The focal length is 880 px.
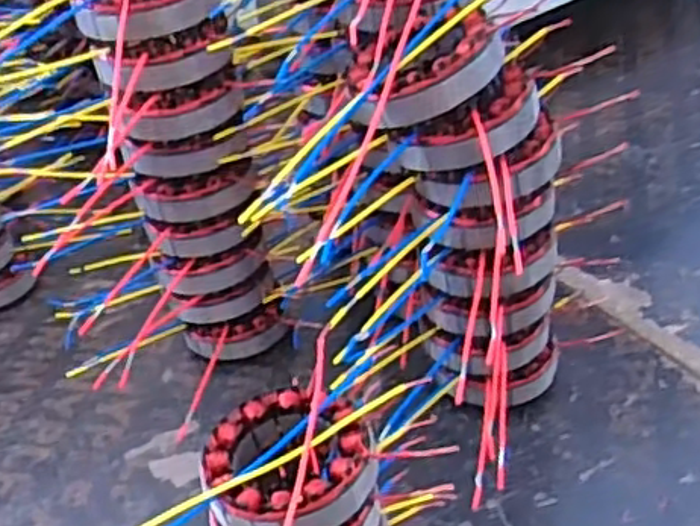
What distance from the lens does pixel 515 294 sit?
21.56 inches

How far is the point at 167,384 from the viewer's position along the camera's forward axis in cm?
65.8

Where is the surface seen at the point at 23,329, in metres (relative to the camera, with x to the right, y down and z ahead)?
(-0.277, 0.058, 0.737)

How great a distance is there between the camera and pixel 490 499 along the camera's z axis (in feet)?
1.778

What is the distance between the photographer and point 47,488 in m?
0.586

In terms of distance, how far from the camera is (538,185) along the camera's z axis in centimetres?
52.7

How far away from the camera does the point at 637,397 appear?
1.968 ft

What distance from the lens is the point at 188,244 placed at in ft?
2.019

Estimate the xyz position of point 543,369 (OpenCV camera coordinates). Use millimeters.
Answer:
(132, 74, 599)

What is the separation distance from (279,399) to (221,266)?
0.649ft

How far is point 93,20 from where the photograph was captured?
523 mm

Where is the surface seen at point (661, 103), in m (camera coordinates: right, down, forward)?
(0.320, -0.160, 0.931)

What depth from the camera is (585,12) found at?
3.757 feet

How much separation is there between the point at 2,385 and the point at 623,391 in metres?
0.468
